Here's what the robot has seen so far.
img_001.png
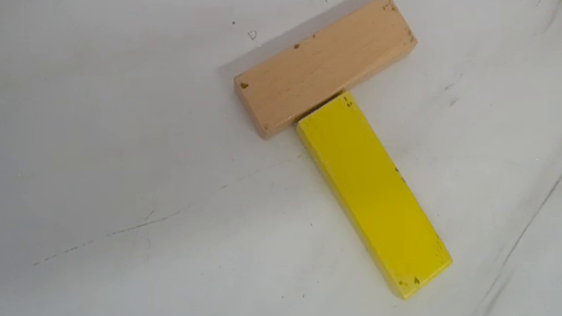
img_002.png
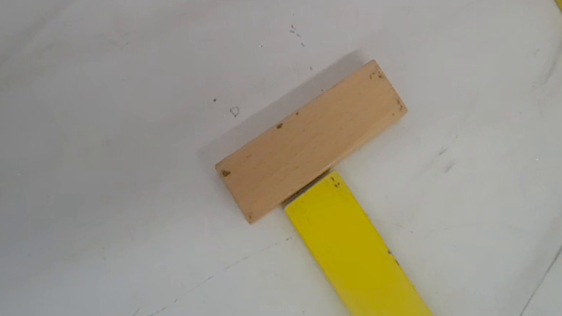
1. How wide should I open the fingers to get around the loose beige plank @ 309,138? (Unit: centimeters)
Width-wise, the loose beige plank @ 309,138 comes in at 2.9 centimetres.
